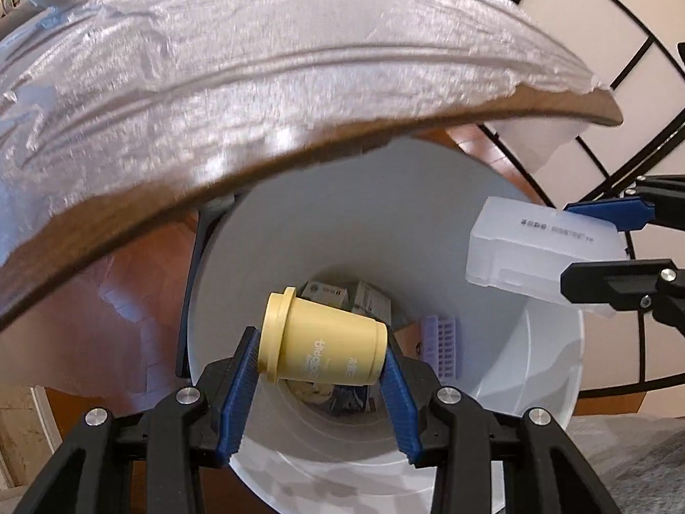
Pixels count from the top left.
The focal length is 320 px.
The yellow lidded cup: how wide, in m? Just the number. 0.026
For this image, determine the depth of the yellow lidded cup. In m, please. Just the number. 0.098
the depth at the table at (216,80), in m? Just the number. 0.122
Which is further into the scene, the box or the white trash bin? white trash bin
What is the longest measurement of the yellow lidded cup, in m? Just the number. 0.041
